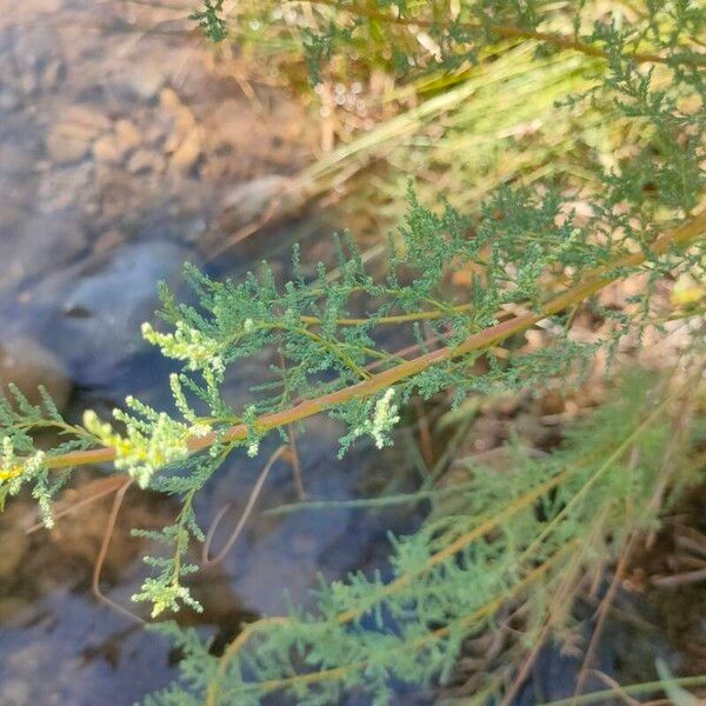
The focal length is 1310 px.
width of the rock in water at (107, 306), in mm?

90 millimetres.

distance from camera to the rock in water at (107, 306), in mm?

755 millimetres.

